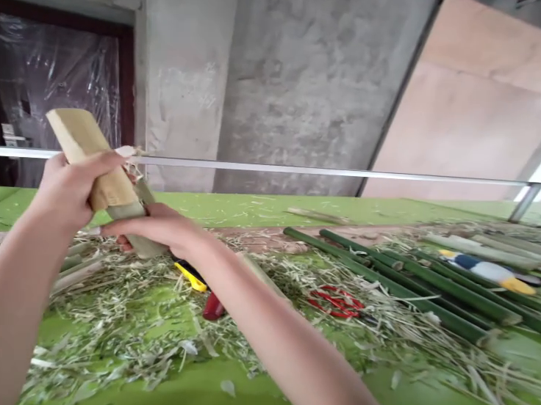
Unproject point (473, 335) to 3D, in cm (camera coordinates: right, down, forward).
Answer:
(28.2, 25.5, 39.8)

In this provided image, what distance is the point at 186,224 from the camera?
0.22 meters

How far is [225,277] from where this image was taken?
8.34 inches

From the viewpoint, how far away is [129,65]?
62.00 inches

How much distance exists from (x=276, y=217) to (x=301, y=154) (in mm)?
2022

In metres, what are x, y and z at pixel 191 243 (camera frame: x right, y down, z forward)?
(-0.076, 0.053, 0.212)

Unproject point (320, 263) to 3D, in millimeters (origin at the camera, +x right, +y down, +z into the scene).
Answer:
(115, 196, 596)

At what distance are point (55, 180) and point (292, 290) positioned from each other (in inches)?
16.67

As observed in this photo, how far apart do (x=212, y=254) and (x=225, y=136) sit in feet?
6.96

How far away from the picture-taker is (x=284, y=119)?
245.6 centimetres

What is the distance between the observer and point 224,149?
7.209 ft

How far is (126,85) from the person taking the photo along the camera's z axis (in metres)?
1.61

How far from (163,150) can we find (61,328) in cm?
150.1

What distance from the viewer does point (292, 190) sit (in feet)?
9.79

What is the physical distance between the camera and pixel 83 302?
289 millimetres

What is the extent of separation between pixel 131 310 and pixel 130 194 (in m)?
0.25

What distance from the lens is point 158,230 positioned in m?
0.21

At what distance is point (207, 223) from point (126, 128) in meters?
1.49
